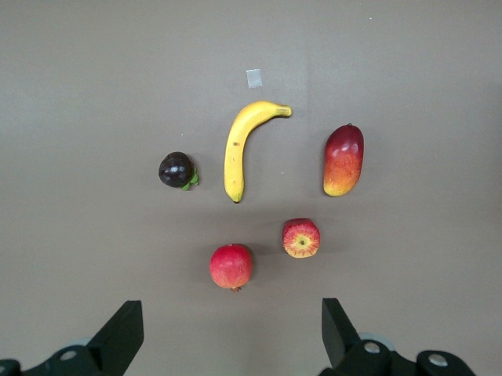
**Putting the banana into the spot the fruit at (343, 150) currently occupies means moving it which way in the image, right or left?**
right

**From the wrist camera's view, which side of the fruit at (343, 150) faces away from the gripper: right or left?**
right

